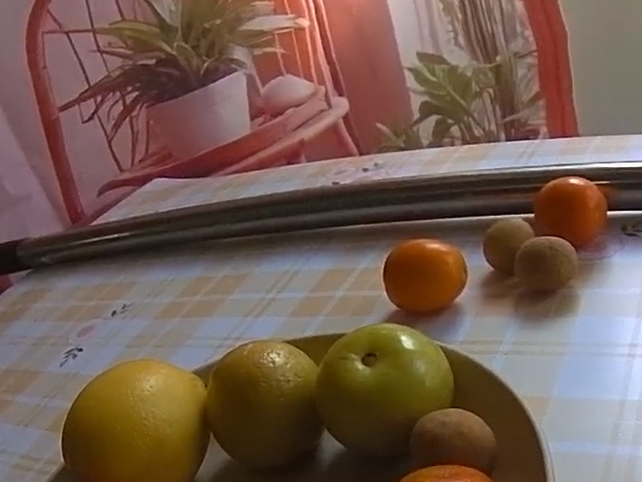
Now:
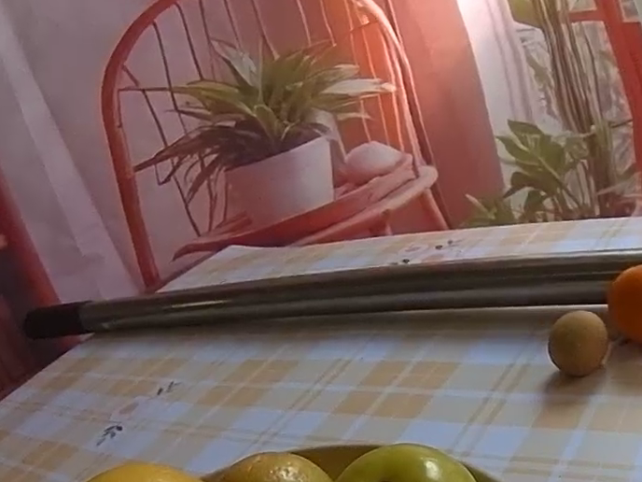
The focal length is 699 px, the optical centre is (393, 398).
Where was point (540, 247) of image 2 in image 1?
[465, 165]
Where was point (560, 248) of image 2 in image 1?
[483, 166]
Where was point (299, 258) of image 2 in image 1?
[227, 185]
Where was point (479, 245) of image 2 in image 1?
[405, 166]
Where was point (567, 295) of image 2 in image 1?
[494, 207]
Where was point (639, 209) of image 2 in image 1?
[544, 134]
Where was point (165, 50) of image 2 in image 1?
out of view
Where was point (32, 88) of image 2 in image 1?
out of view
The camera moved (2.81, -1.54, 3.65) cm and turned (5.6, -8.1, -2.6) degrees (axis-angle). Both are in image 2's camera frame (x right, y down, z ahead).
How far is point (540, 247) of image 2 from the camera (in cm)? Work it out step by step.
Match in image 1: (465, 165)
Lens distortion: too large to triangulate
Depth by eye ≈ 45.3 cm
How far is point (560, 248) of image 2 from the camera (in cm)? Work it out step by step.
Match in image 1: (483, 166)
Lens distortion: too large to triangulate
Depth by eye ≈ 44.0 cm
